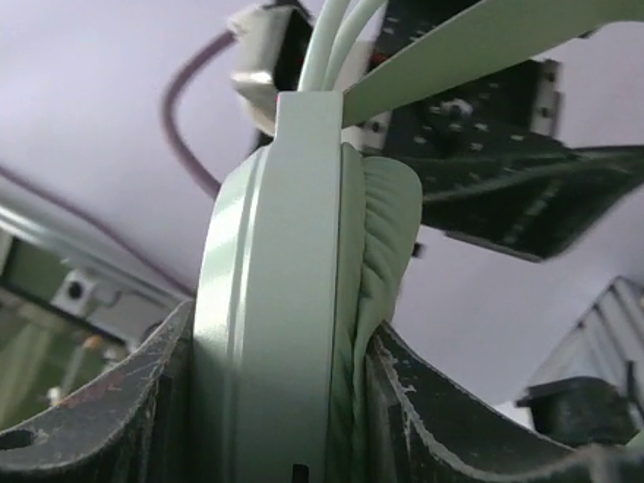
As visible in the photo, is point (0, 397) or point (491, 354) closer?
point (491, 354)

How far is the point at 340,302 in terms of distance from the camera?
12.1cm

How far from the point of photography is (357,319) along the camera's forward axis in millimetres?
126

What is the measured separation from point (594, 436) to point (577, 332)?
36.7 cm

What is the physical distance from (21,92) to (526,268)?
0.632 m

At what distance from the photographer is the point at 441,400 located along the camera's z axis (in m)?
0.089

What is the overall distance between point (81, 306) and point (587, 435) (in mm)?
590

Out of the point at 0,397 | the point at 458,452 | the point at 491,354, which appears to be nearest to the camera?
the point at 458,452

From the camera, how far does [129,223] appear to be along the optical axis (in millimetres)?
781

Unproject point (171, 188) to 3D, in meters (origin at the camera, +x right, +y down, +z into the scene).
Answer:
(-0.181, -0.064, 0.753)

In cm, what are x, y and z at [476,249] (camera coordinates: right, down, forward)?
(18.3, 0.9, 76.3)

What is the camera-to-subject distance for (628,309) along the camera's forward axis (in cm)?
70.3

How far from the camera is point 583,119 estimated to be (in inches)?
26.59

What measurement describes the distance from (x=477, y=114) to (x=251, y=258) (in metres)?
0.195

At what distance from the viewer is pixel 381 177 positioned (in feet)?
0.468

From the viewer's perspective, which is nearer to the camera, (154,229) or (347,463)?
(347,463)

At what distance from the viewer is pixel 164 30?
2.210ft

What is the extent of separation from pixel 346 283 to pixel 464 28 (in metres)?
0.102

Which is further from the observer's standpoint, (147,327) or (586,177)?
(147,327)

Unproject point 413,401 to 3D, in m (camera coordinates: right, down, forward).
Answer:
(0.012, 0.022, 0.088)

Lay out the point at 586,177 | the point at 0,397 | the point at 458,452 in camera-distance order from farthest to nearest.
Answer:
the point at 0,397, the point at 586,177, the point at 458,452

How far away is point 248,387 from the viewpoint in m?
0.116

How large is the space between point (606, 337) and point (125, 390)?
0.722 metres
